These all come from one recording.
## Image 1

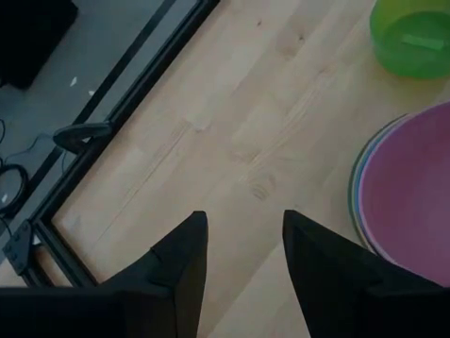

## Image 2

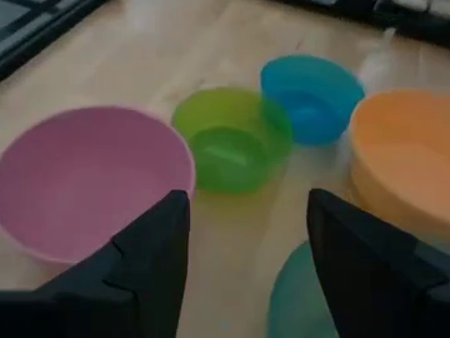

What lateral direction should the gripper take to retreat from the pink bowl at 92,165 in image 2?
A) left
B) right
B) right
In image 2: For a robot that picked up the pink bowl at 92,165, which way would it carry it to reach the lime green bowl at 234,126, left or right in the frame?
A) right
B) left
A) right
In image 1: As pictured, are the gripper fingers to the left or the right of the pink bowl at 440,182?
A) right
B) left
B) left
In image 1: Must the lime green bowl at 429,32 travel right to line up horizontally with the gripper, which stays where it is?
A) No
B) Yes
A) No
